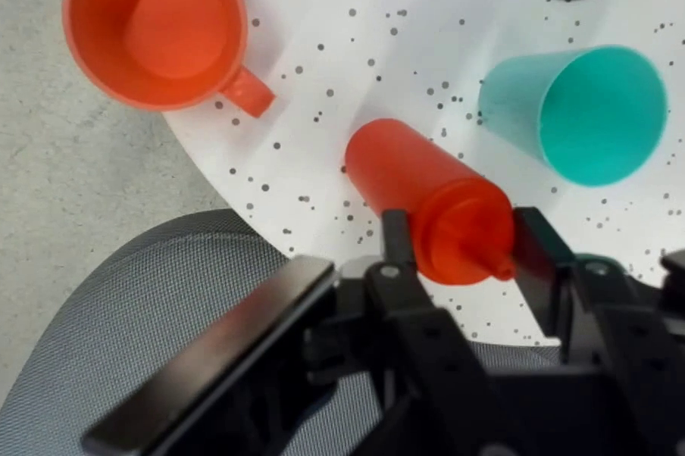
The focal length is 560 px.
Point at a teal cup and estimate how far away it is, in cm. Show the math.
Position in the image: (600, 114)
Edges: (566, 50), (583, 186)
Size in the image = √((583 - 566)² + (186 - 50)²) = 137 px
Physical size ≈ 4.6 cm
Depth = focal length · physical size / size in the image = 560 · 4.6 / 137 = 18.8 cm
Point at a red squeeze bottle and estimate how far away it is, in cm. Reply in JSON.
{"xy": [412, 168], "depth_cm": 18.2}
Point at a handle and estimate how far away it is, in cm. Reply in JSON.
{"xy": [248, 94], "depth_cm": 20.1}
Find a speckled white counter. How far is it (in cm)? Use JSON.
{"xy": [312, 168], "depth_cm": 24.4}
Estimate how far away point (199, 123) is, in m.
0.23
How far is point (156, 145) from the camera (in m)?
0.77
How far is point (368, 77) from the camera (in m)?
0.24
